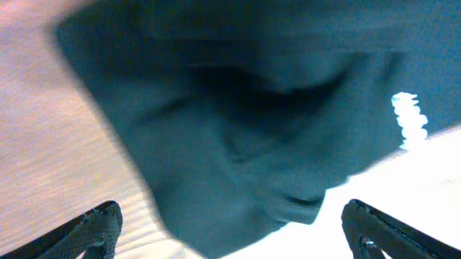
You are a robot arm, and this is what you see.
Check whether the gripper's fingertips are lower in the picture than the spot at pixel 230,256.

no

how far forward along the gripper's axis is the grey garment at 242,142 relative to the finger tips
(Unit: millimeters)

around 73 millimetres

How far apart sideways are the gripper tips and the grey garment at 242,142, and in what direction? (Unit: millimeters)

right 8 millimetres

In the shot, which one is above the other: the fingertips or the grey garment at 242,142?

the grey garment at 242,142

